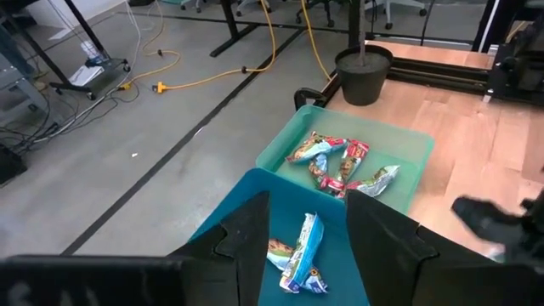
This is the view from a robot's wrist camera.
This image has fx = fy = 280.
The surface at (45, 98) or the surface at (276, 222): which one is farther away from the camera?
The surface at (45, 98).
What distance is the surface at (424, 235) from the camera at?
0.2 feet.
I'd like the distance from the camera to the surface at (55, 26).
13.0 feet.
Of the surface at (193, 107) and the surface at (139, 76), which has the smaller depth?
The surface at (193, 107).
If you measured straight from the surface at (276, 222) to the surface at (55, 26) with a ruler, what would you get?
16.8 feet.
